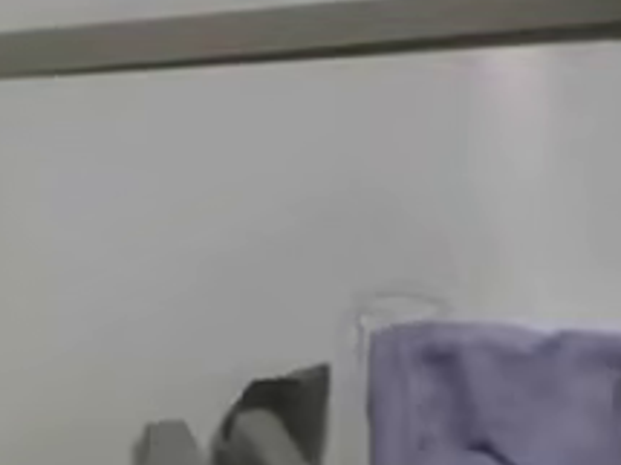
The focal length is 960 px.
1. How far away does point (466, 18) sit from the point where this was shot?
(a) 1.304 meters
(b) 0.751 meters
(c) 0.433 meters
c
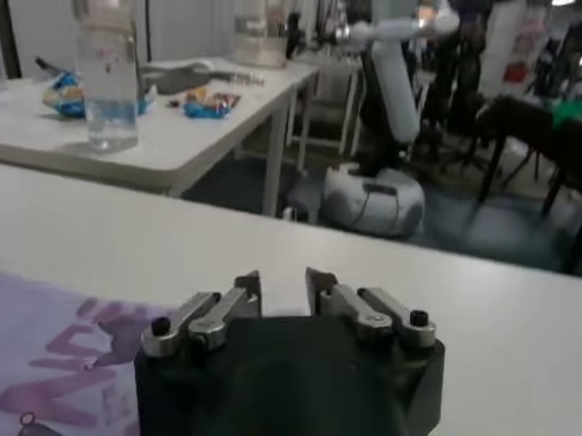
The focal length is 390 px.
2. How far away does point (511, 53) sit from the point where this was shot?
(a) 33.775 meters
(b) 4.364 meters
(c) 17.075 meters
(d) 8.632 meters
b
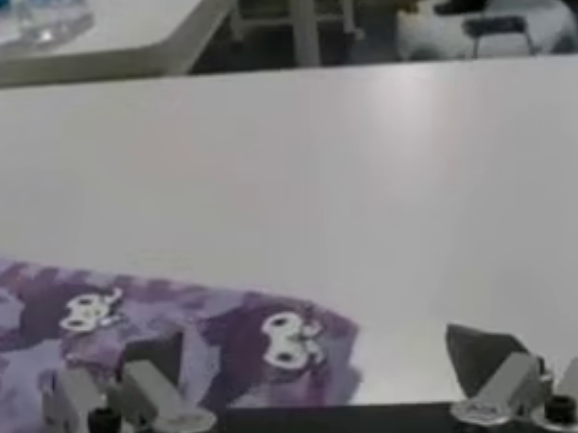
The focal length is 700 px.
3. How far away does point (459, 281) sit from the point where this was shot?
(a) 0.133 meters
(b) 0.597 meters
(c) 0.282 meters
c
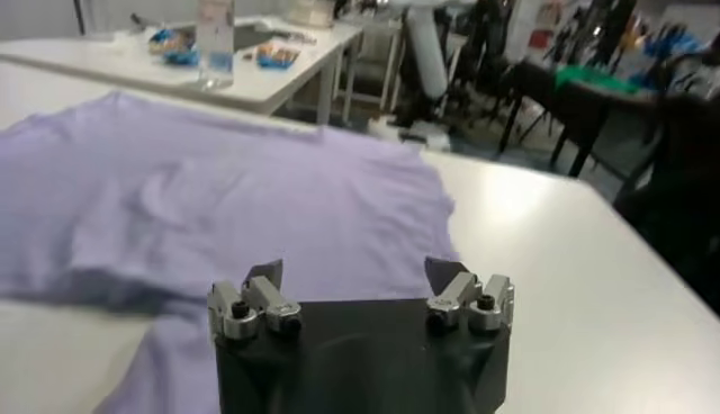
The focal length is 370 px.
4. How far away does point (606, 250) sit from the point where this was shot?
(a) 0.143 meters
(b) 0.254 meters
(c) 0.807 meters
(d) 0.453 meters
d
